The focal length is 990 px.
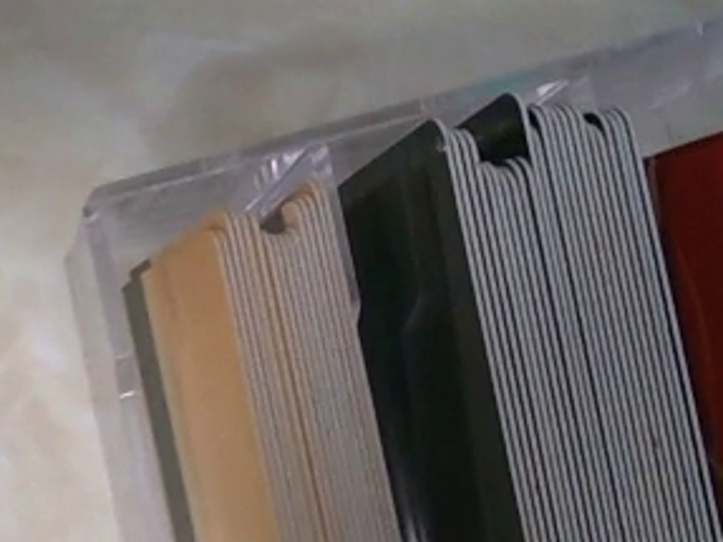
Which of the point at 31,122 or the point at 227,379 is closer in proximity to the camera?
the point at 227,379

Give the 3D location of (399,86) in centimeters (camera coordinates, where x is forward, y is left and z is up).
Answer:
(18.2, -0.7, 3.3)

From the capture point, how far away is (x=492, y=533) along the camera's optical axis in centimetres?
10.8

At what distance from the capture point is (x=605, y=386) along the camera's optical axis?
0.358 ft

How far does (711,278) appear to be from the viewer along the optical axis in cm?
12.4

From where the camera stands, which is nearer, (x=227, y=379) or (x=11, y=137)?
(x=227, y=379)

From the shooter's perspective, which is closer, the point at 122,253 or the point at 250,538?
the point at 250,538

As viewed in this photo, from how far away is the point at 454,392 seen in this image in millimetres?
111

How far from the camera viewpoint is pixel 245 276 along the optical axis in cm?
12.2

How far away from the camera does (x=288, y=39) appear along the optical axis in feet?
0.60

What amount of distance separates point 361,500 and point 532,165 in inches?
1.69

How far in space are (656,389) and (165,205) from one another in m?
0.10

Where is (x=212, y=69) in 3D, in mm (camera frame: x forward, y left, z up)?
(183, 27, 36)

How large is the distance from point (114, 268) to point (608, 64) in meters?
0.10

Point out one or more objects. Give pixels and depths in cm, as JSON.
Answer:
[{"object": "credit cards", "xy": [568, 475], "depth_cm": 10.8}]

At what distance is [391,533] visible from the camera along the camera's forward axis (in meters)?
0.11

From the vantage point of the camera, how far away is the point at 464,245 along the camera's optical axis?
10.8cm

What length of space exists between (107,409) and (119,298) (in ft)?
0.07
